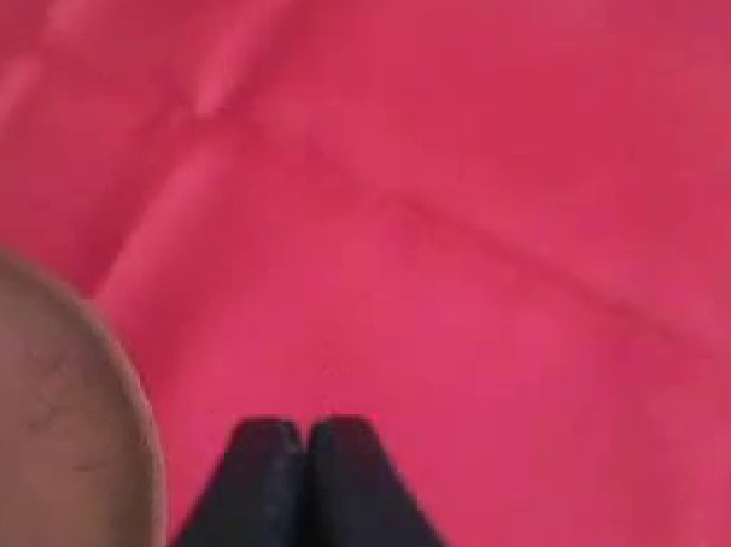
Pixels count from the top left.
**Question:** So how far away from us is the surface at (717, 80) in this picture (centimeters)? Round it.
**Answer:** 33 centimeters

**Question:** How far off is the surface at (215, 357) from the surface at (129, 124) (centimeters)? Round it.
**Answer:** 7 centimeters

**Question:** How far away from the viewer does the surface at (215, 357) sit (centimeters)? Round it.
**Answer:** 32 centimeters

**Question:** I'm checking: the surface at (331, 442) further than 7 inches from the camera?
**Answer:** no

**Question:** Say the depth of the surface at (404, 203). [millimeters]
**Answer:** 329 millimeters

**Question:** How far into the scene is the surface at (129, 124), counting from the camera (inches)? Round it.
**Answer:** 13 inches

